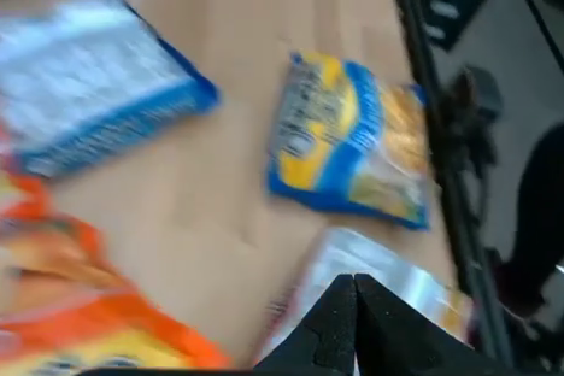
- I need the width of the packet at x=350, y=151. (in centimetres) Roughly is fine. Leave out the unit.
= 11
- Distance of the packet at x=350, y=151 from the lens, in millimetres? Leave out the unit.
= 264
